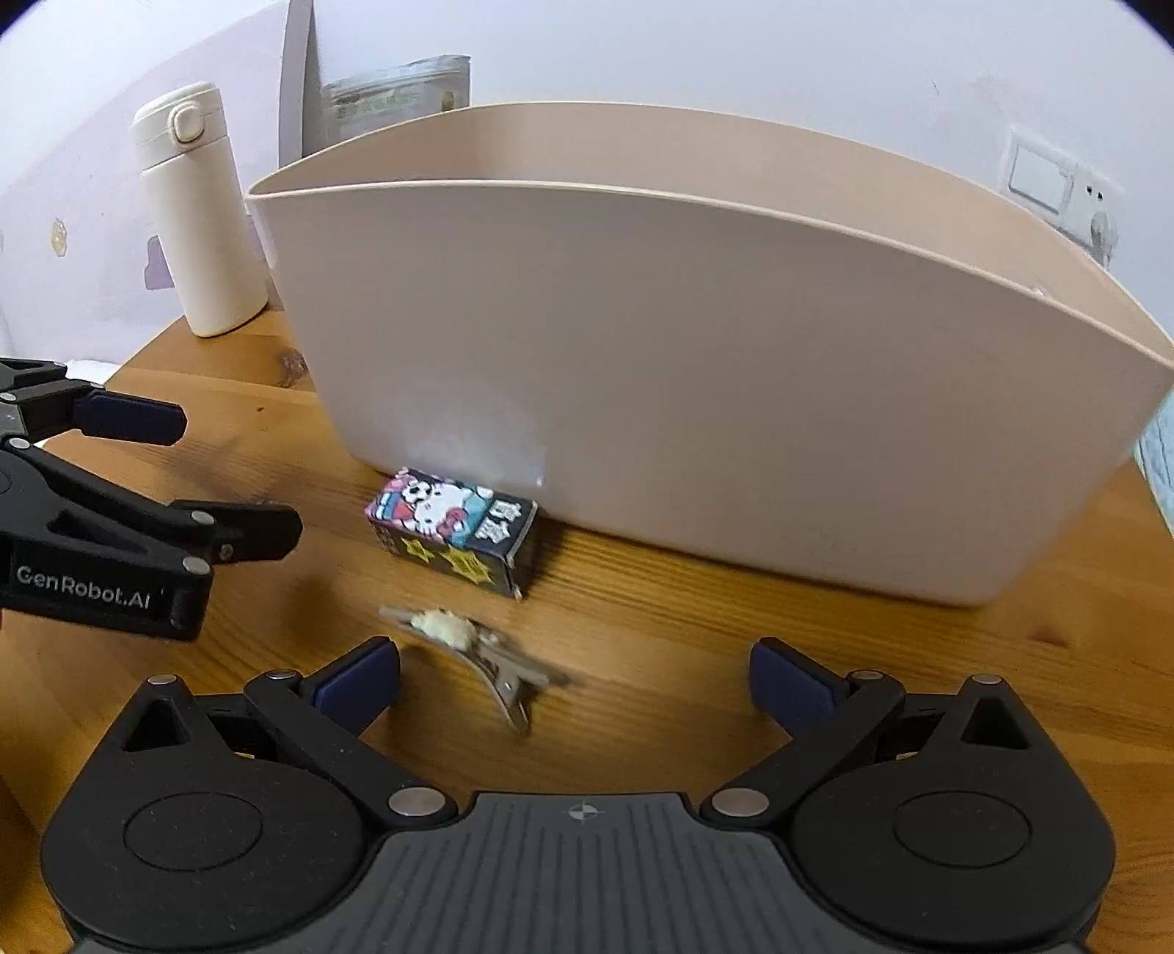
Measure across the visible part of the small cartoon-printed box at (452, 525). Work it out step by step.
Actual span ≈ 2.9 cm
Edge pixels: (439, 571), (464, 484)
Span in pixels = sqrt((464 - 439)^2 + (571 - 484)^2) = 91 px
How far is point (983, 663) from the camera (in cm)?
14.9
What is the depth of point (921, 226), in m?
0.22
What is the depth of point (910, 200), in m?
0.21
